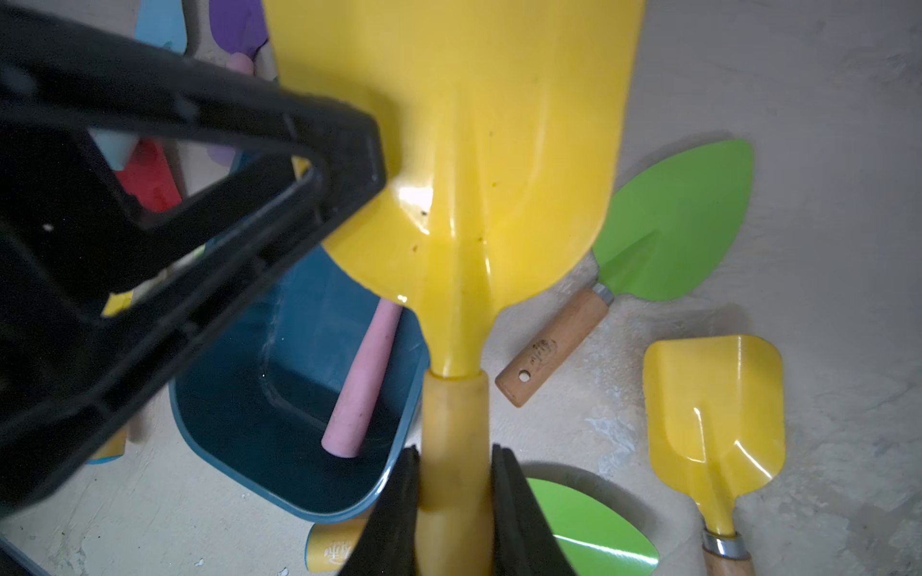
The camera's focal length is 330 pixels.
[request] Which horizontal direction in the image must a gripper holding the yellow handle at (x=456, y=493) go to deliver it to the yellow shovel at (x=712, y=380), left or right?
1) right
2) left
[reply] 1)
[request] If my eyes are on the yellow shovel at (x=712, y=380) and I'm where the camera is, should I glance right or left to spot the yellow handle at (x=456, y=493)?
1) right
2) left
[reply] 2)
